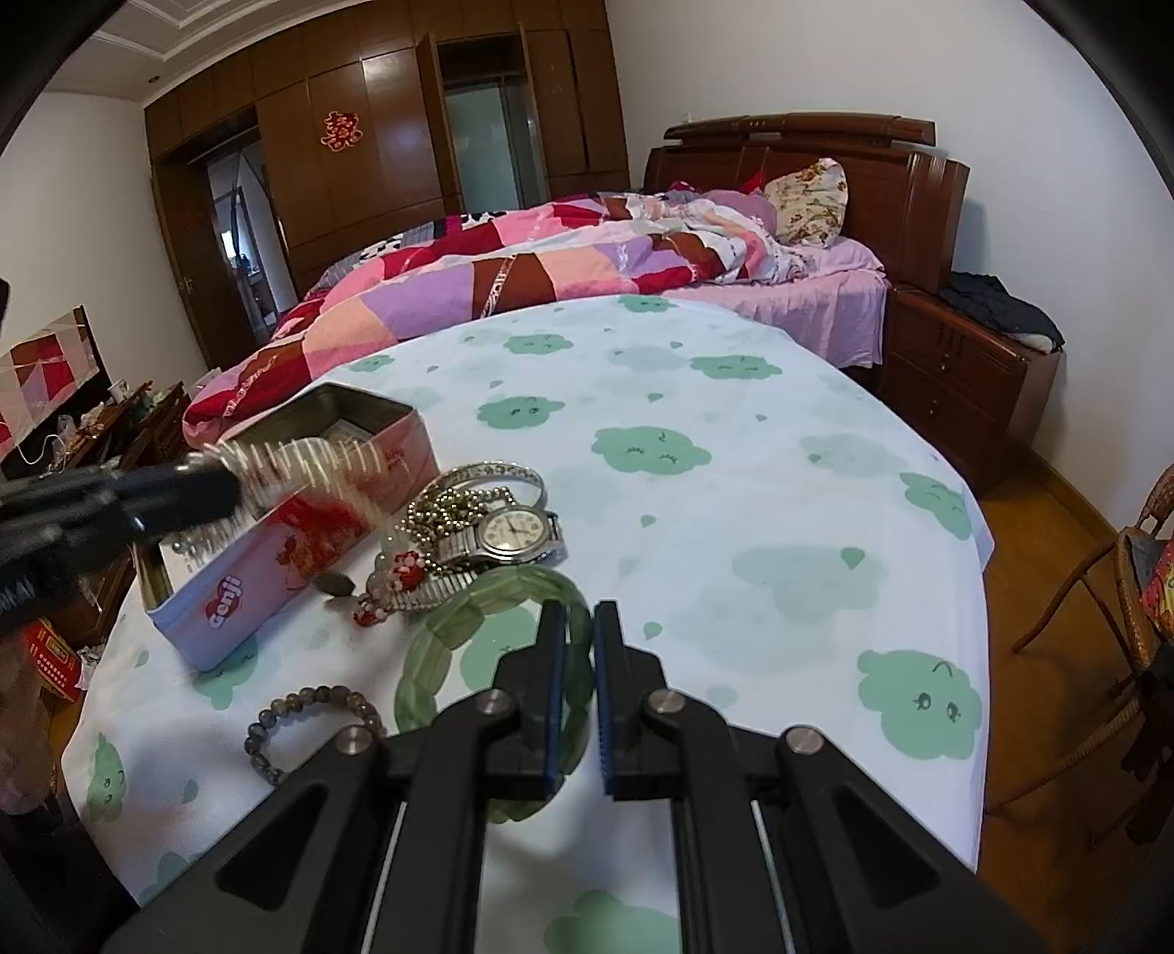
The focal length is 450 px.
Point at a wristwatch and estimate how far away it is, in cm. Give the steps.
Location: (511, 534)
Edge pixels: (438, 543), (559, 529)
Apparent size = sqrt((559 - 438)**2 + (543 - 529)**2) = 122 px
True size ~ 6.0 cm
Distance = focal length * true size / apparent size = 450 * 6.0 / 122 = 22.1 cm
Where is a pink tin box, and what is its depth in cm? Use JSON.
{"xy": [221, 604], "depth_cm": 17.0}
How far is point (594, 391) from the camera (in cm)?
32.4
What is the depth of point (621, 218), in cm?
126.2
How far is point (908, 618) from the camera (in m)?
0.140
